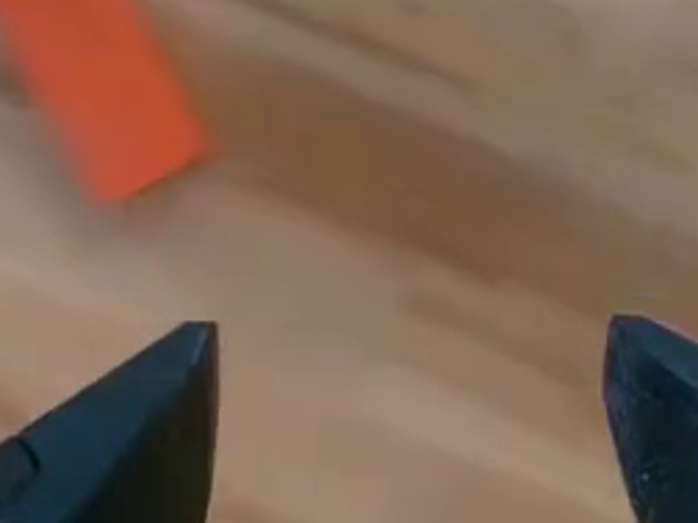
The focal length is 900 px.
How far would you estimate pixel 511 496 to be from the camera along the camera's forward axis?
24.3 centimetres

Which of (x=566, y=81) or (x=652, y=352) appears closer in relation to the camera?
(x=652, y=352)

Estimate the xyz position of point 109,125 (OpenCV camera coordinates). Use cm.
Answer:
(-5.7, -3.3, 21.2)

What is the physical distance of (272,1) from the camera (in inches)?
8.64

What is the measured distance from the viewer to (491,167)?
0.226m

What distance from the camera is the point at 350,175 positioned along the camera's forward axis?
228 mm

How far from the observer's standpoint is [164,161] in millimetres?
214

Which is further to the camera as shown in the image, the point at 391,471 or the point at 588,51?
the point at 391,471

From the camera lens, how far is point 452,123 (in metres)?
0.224

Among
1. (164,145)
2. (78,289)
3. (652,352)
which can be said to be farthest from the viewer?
(78,289)

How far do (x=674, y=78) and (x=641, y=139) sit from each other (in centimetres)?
1.7

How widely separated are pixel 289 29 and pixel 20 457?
167 mm

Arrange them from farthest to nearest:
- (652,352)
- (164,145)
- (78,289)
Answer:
1. (78,289)
2. (164,145)
3. (652,352)

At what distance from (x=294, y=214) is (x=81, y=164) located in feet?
0.177

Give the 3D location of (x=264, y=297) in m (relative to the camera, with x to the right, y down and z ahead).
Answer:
(-0.022, 0.009, 0.235)

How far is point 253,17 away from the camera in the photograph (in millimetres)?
220

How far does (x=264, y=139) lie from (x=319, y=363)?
60 mm

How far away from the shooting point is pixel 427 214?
229mm

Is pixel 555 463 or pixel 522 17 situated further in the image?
pixel 555 463

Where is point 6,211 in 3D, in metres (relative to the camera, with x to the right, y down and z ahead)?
(-0.089, -0.013, 0.232)

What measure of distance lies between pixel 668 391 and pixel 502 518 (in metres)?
0.165

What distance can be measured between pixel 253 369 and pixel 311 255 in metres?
0.034

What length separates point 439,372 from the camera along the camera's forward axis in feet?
0.778
